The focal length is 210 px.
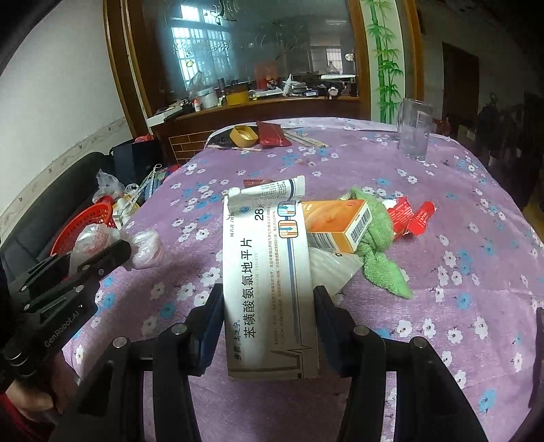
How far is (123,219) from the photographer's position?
0.798 metres

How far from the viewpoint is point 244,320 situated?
0.343ft

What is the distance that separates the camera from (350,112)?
0.725m

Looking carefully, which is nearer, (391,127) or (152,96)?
(391,127)

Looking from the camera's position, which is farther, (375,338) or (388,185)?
(388,185)

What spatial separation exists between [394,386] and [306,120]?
0.742 meters

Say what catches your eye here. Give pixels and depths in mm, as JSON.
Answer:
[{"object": "long white medicine box", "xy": [269, 279], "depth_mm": 113}, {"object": "white tube", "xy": [272, 189], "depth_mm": 124}]

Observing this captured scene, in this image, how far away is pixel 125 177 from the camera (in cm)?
102.0

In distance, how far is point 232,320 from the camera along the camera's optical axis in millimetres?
105

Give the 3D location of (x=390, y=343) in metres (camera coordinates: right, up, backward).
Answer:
(0.051, -0.045, -0.067)

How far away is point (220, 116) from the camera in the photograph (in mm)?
883

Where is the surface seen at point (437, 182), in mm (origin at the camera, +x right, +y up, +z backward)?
(353, 108, -319)

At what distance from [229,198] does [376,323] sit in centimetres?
17.2

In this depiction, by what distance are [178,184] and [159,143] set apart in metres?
1.006

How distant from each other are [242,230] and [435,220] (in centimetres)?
30.3

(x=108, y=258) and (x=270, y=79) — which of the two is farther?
(x=270, y=79)

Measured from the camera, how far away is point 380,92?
2.368ft

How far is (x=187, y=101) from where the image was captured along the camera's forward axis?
3.170 ft
